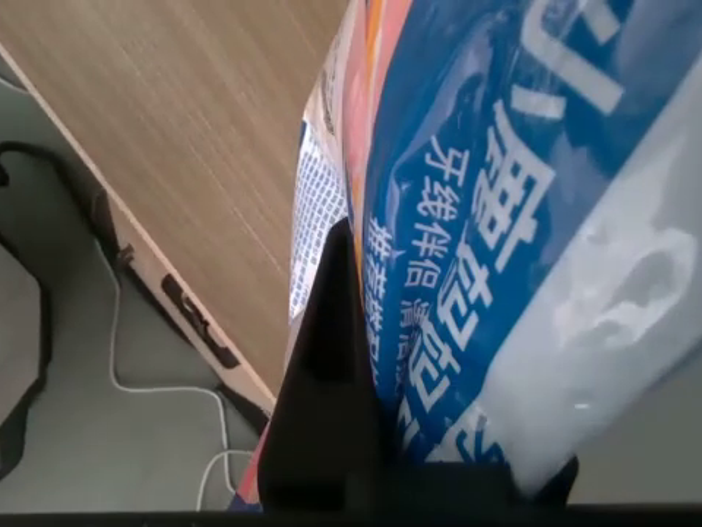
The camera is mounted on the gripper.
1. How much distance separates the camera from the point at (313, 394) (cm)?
7.3
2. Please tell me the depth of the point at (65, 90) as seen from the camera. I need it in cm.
32.6
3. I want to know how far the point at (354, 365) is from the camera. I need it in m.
0.078
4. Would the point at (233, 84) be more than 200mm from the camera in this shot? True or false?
true
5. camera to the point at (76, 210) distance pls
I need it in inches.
37.3
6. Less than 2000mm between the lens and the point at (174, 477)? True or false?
true
